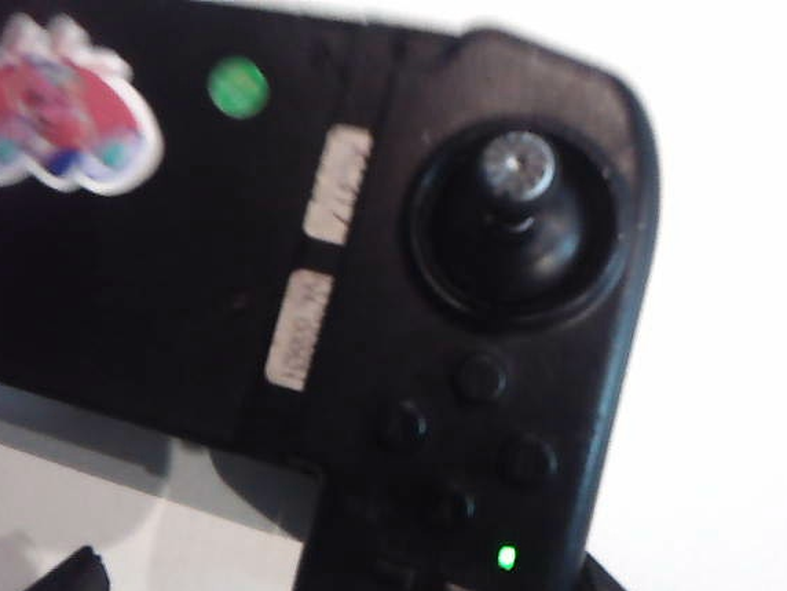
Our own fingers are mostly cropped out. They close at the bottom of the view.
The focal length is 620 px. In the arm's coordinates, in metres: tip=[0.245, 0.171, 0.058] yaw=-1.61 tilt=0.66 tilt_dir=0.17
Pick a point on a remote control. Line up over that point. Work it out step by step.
Remote control: pixel (343, 251)
Spot straight below the gripper: (337, 572)
Gap right in the picture: about -0.001 m
Gap up in the picture: about 0.050 m
Picture right, in the arm's axes = (cos(yaw), sin(yaw)) = (cos(-1.61), sin(-1.61)) = (-0.039, -0.999)
Picture up, in the arm's axes = (-sin(yaw), cos(yaw)) = (0.999, -0.039)
Move = gap right * picture right + gap up * picture up = -0.001 * (-0.039, -0.999) + 0.050 * (0.999, -0.039) = (0.050, -0.001) m
Target = tip + move = (0.245, 0.171) + (0.050, -0.001) = (0.295, 0.170) m
Length of the move = sqrt(0.050^2 + (-0.001)^2) = 0.050 m
Already lined up (within 0.02 m)? 0.050 >= 0.02, so no
